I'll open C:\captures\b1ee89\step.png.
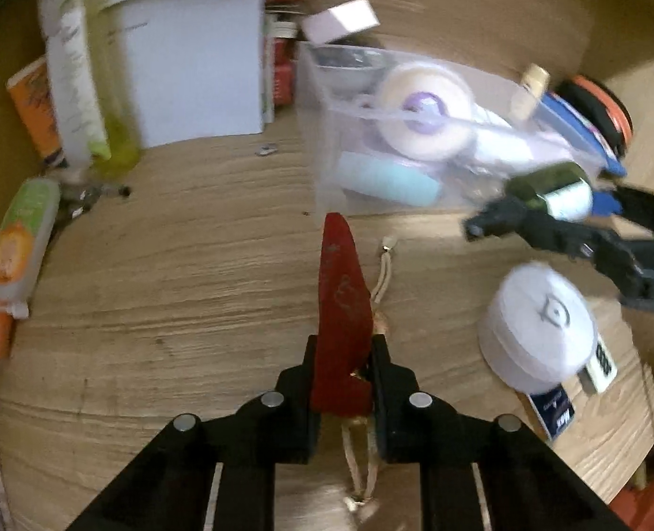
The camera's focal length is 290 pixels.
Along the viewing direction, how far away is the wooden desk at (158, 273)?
149 millimeters
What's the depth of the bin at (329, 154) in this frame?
133 millimeters
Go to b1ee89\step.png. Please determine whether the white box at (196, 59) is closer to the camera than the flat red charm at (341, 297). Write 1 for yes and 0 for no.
0
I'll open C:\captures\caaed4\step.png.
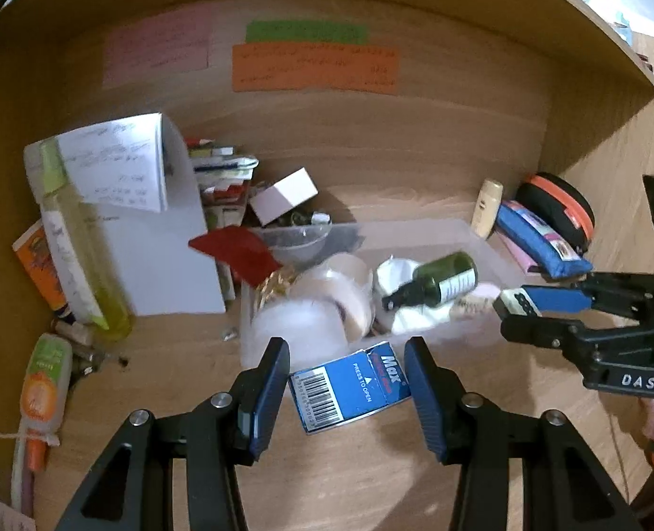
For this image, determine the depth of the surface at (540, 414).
191 millimeters
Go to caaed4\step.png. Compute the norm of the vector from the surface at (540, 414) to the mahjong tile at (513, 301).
142 millimeters
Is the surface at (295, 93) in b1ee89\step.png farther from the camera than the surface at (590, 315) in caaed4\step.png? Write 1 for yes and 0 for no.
0
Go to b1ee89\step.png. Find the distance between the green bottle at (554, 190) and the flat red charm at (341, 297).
138 millimeters
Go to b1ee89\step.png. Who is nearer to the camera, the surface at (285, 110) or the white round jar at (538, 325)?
the white round jar at (538, 325)
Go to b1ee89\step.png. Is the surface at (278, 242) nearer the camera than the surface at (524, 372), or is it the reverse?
the surface at (524, 372)
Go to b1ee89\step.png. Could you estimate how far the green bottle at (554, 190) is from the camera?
124 millimeters
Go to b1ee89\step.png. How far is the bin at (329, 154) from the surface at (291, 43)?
171 millimeters
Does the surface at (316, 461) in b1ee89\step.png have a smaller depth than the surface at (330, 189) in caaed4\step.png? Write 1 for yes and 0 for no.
1
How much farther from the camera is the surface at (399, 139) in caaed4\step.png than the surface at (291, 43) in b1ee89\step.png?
161 millimeters
